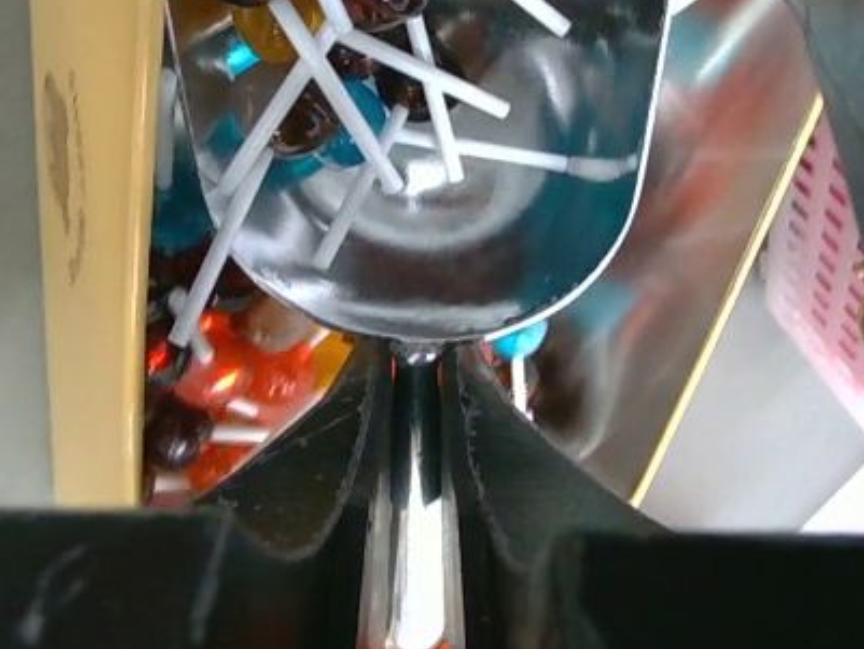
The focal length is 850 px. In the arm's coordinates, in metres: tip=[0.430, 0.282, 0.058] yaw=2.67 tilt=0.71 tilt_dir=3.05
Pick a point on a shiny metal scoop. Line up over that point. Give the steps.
Shiny metal scoop: at (444, 261)
Going straight down, the gripper lands at: (318, 243)
Error right in the picture ≈ -0.007 m, ignoring height (the point only appears right of the landing spot because of the viewpoint)
Error up in the picture ≈ 0.029 m, ignoring height (the point only appears below the landing spot because of the viewpoint)
Picture right, in the arm's axes = (cos(yaw), sin(yaw)) = (cos(2.67), sin(2.67)) = (-0.891, 0.454)
Picture up, in the arm's axes = (-sin(yaw), cos(yaw)) = (-0.454, -0.891)
Move = error right * picture right + error up * picture up = -0.007 * (-0.891, 0.454) + 0.029 * (-0.454, -0.891) = (-0.007, -0.029) m
New position = tip + move = (0.430, 0.282) + (-0.007, -0.029) = (0.423, 0.253) m
Distance to move = sqrt((-0.007)^2 + (-0.029)^2) = 0.030 m
Lined up already (within 0.02 m)? 0.030 >= 0.02, so no
